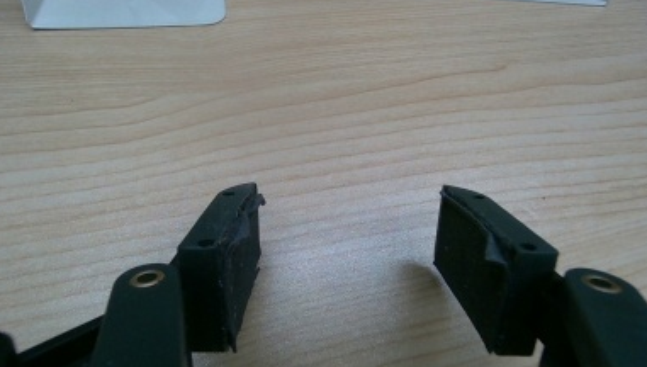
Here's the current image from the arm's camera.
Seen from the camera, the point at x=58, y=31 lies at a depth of 163 millimetres.
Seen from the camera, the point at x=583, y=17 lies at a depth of 214 millimetres.
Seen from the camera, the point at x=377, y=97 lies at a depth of 156 millimetres.
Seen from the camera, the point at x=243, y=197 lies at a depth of 84 millimetres.
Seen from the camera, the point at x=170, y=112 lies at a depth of 139 millimetres.
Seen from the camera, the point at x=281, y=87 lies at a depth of 154 millimetres.
